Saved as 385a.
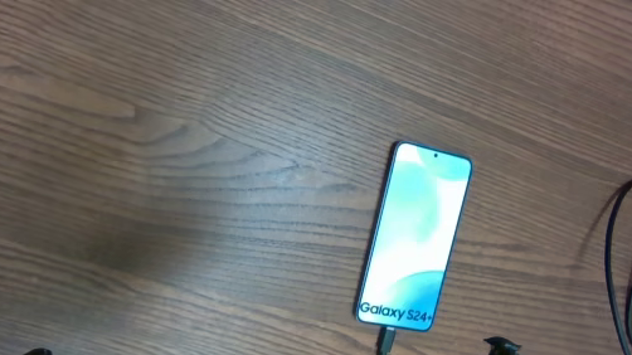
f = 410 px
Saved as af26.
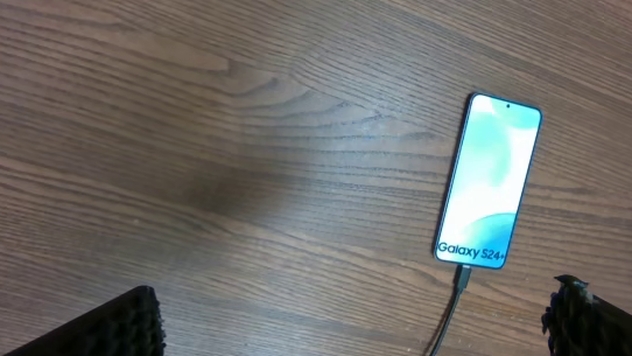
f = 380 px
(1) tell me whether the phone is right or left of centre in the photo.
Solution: right
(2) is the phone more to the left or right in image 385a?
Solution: right
